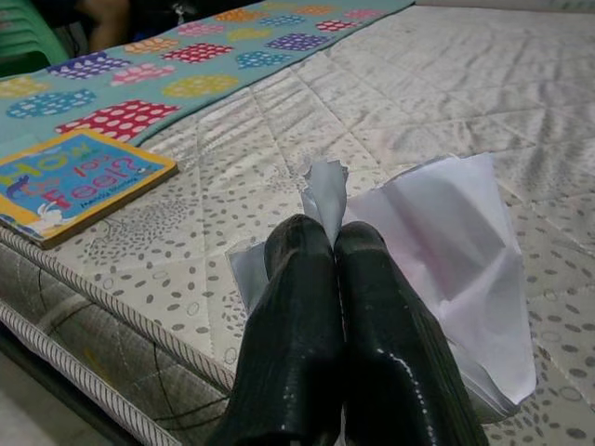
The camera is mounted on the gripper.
Q1. If you measured from the camera, would point x=566, y=260 or point x=502, y=295 be closer? Use a full sentence.
A1. Of point x=502, y=295 and point x=566, y=260, the one nearer the lens is point x=502, y=295.

Q2. If you measured from the camera, would the crumpled white paper near x=446, y=241 or point x=181, y=84 be closer? Use a full sentence.
A2. Of point x=181, y=84 and the crumpled white paper near x=446, y=241, the one nearer the lens is the crumpled white paper near x=446, y=241.

Q3. If you measured from the camera, would point x=509, y=269 or point x=483, y=80 be closer? Use a full sentence.
A3. Of point x=483, y=80 and point x=509, y=269, the one nearer the lens is point x=509, y=269.

Q4. If you measured from the camera, would point x=98, y=305 or point x=434, y=321 be closer? Use a full sentence.
A4. Of point x=434, y=321 and point x=98, y=305, the one nearer the lens is point x=434, y=321.

Q5. what is distance between point x=509, y=269 and the crumpled white paper near x=446, y=241
Use a full sentence.
A5. The estimated distance from the crumpled white paper near x=446, y=241 to point x=509, y=269 is 0.8 inches.

Q6. Using depth, how far is point x=434, y=321 from point x=98, y=305? Use a full sentence.
A6. In the real scene, point x=434, y=321 and point x=98, y=305 are separated by 11.3 inches, point to point.

